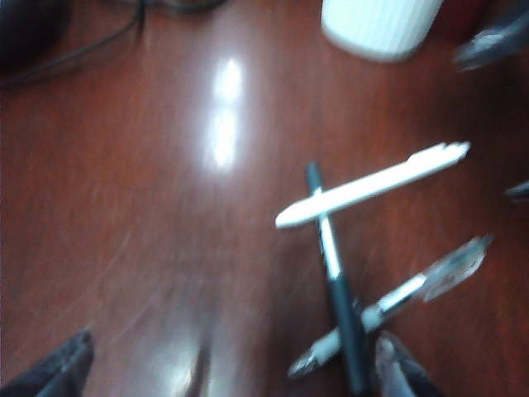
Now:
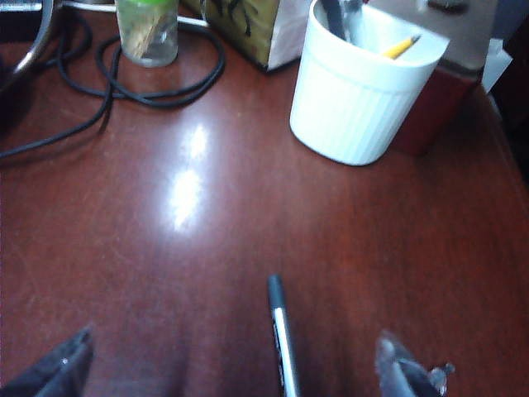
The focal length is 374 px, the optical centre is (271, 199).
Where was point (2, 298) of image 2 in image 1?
[71, 190]
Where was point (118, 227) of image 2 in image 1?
[164, 127]
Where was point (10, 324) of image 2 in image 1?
[80, 211]
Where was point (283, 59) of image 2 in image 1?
out of view
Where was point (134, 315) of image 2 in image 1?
[187, 201]
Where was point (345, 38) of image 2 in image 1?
out of view
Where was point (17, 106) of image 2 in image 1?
[56, 19]
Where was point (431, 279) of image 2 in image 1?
[468, 162]
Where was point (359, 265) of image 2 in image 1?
[396, 153]
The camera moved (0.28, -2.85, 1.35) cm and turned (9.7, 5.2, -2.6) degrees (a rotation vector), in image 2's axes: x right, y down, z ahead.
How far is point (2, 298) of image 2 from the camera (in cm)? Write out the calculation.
Match in image 1: (71, 190)
Lens distortion: small
With the camera's turn undone = (71, 190) rotated by (-9.7, -5.2, 2.6) degrees = (22, 244)
Disparity in y = 244 - 298 = -54 px
Pixels from centre = 244 - 199 = 45 px
Depth = (focal length · move down - pixels from centre · move ahead) / disparity = (374 · (-2.85) - 45 · 1.35) / (-54) = (-1065.9 - 60.75) / (-54) = -1126.65 / (-54) = 20.9 cm
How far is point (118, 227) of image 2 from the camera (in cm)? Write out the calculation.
Match in image 1: (164, 127)
Lens distortion: small
With the camera's turn undone = (164, 127) rotated by (-9.7, -5.2, 2.6) degrees = (131, 184)
Disparity in y = 184 - 227 = -43 px
Pixels from centre = 184 - 199 = -15 px
Depth = (focal length · move down - pixels from centre · move ahead) / disparity = (374 · (-2.85) - (-15) · 1.35) / (-43) = (-1065.9 - (-20.25)) / (-43) = -1045.65 / (-43) = 24.3 cm
